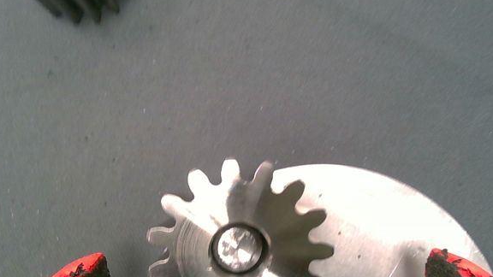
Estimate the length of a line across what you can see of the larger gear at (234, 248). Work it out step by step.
True span: about 4.3 cm
Opposite edges: (152, 228), (308, 266)
Span in the image = sqrt((308 - 152)^2 + (266 - 228)^2) = 161 px
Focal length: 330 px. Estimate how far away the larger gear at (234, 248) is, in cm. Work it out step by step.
Distance = focal length * true span / span in the image = 330 * 4.3 / 161 = 8.8 cm
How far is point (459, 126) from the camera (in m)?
0.126
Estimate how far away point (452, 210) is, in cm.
12.5
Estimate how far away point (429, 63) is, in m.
0.127
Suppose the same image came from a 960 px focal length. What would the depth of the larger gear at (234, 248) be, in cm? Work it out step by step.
Distance = focal length * true span / span in the image = 960 * 4.3 / 161 = 25.6 cm
